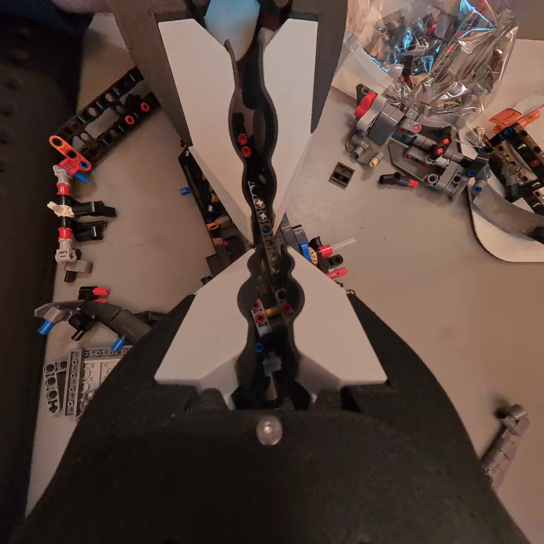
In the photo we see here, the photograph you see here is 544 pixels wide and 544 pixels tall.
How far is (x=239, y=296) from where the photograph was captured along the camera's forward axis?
0.308ft

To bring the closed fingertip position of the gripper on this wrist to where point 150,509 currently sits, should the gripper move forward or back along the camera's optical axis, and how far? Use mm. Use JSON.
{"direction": "back", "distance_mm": 113}

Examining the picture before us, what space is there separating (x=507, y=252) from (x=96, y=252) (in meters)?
0.32

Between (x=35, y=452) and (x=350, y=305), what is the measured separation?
211mm

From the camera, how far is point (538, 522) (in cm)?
15.8

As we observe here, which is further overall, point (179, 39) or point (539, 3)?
point (539, 3)

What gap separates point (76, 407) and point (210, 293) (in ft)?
0.43

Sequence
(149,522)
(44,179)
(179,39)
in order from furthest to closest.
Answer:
(44,179)
(179,39)
(149,522)

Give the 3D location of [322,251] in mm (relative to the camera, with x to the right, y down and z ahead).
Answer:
(34, -14, 154)

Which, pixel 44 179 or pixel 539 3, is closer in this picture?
pixel 44 179

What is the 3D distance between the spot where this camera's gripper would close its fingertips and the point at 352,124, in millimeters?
145

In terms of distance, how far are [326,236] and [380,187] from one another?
65 mm

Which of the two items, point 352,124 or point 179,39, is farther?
point 352,124

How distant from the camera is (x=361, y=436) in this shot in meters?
0.05

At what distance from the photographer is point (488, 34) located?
0.550ft

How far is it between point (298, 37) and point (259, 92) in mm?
25

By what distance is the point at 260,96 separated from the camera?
0.362ft

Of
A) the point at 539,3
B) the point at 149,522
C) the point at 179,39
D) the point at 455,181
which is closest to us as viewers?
the point at 149,522

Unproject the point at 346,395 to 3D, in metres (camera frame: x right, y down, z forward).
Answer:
(0.020, 0.033, 0.062)

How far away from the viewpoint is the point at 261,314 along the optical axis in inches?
5.26

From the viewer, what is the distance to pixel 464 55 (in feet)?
0.57

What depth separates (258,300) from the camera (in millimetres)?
135

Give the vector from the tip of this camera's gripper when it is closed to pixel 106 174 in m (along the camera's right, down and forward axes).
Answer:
(-0.129, -0.061, 0.024)

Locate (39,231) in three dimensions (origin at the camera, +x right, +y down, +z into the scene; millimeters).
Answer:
(-157, -27, 154)

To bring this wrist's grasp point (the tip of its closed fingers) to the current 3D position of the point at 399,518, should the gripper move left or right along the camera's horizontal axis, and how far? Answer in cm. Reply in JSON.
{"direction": "right", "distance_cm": 2.1}

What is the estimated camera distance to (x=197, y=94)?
0.10 m

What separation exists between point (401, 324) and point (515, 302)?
3.93 inches
